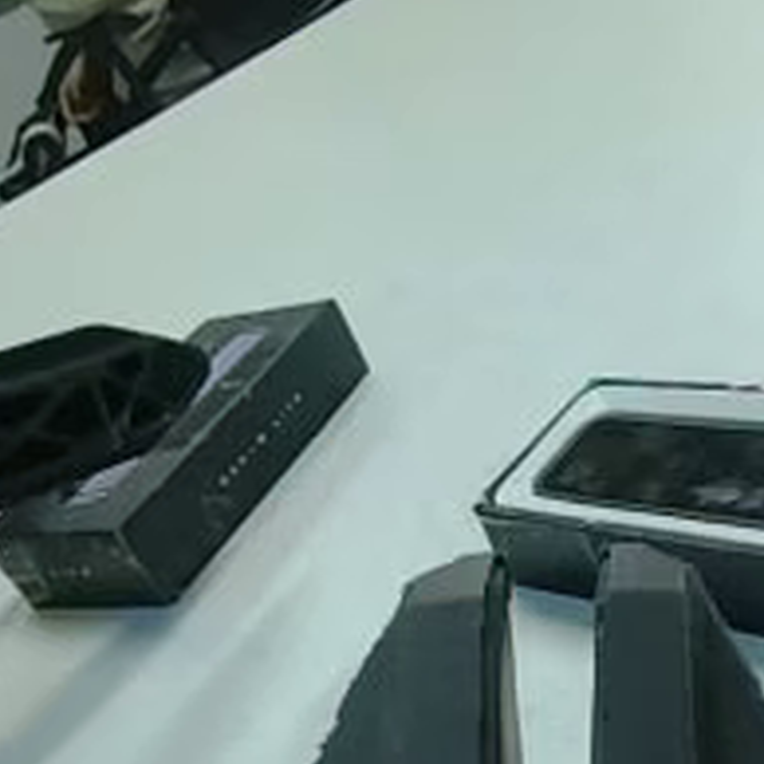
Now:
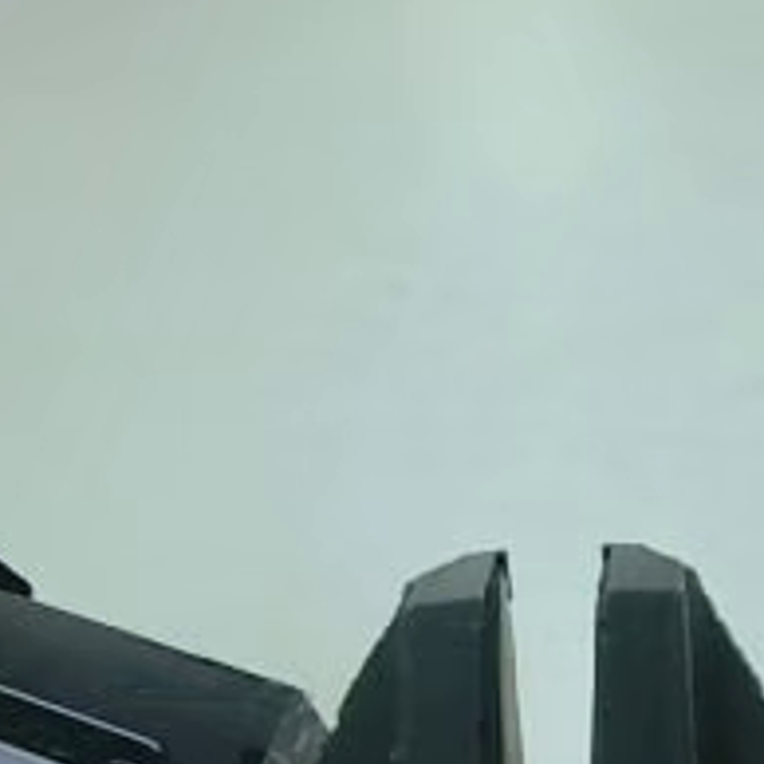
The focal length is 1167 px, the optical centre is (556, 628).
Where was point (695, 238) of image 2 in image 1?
out of view
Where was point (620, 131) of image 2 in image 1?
out of view
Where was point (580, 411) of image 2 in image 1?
out of view
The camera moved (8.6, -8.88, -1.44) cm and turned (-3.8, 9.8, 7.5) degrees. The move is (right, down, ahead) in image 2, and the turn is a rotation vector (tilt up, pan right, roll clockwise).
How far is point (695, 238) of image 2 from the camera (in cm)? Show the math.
In image 1: out of view, so can't triangulate
Estimated depth ≈ 34.8 cm
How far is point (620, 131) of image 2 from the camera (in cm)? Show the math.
In image 1: out of view, so can't triangulate
Estimated depth ≈ 40.9 cm
